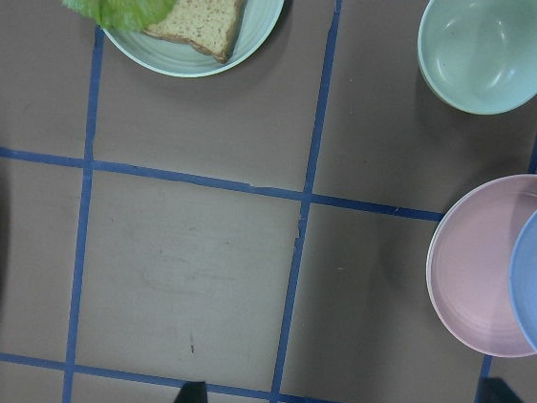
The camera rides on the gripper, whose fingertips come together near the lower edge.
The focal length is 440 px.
[INFO] the white plate @ 172,59 lateral offset relative to the gripper: Left: 15.2 cm
[INFO] axial distance tip to the white plate @ 172,59: 32.5 cm
[INFO] the pink plate @ 473,239 lateral side vs the fingertips: Right
[INFO] fingertip advance needed to reach the pink plate @ 473,239: 33.6 cm
[INFO] EE-frame vertical error the pink plate @ 473,239: Up: 1.2 cm
